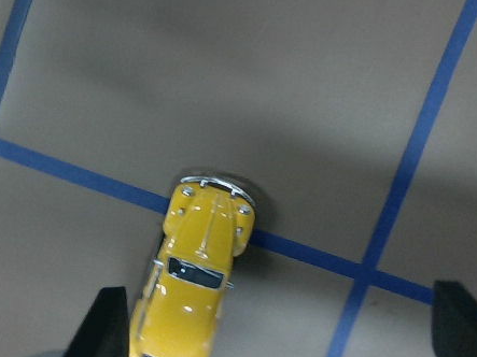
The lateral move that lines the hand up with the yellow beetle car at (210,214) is 0.027 metres to the left.
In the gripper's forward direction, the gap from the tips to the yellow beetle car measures 0.110 metres.
